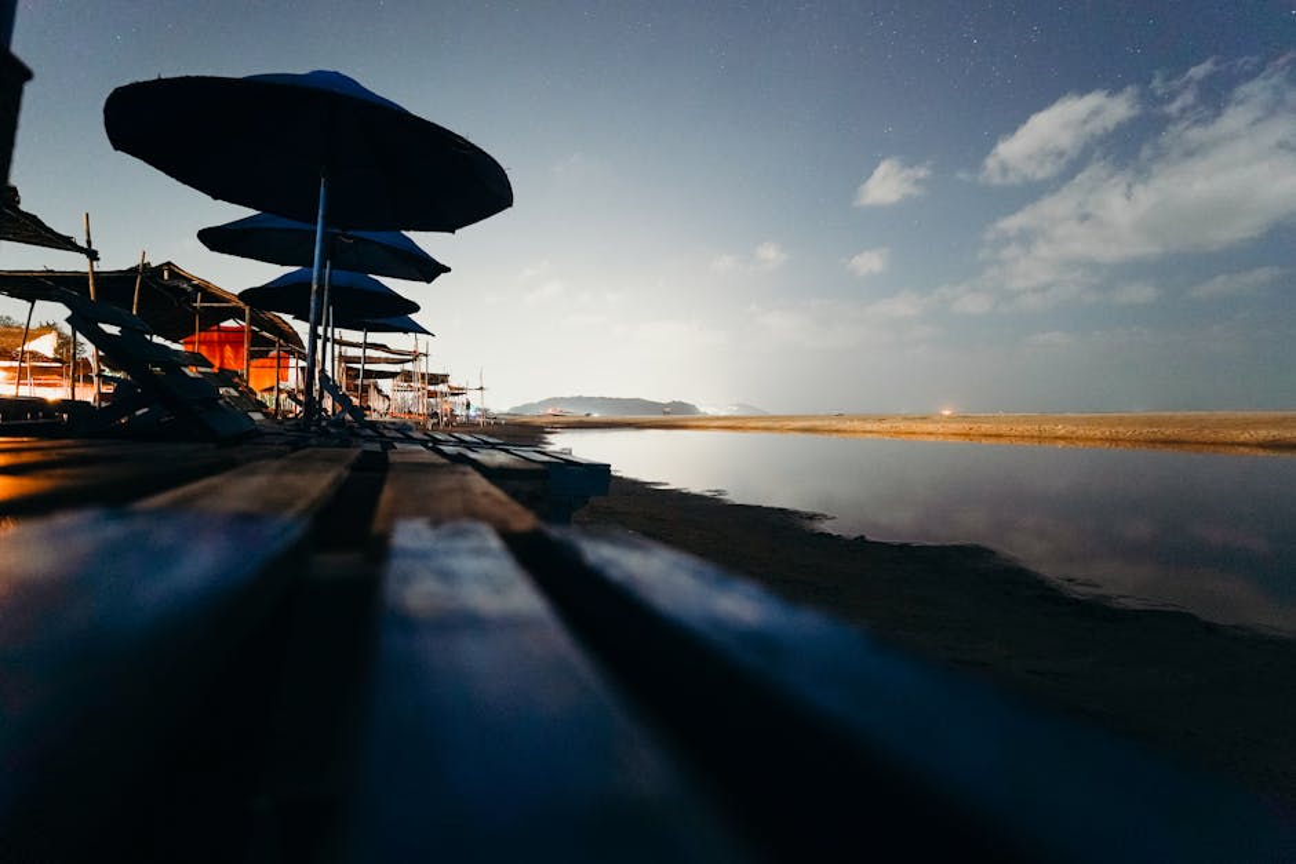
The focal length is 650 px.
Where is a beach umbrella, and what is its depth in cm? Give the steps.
Location: (308, 150)
Edges: (104, 109), (512, 192)
Size in the image = sqrt((512 - 104)^2 + (192 - 109)^2) = 416 px
Physical size: about 228.7 cm
Distance from the camera = focal length * physical size / size in the image = 650 * 228.7 / 416 = 357.3 cm
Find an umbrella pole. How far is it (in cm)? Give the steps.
Location: (313, 306)
Edges: (308, 425), (321, 174)
Size in the image = sqrt((321 - 308)^2 + (425 - 174)^2) = 251 px
Physical size: about 155.7 cm
Distance from the camera = focal length * physical size / size in the image = 650 * 155.7 / 251 = 403.2 cm
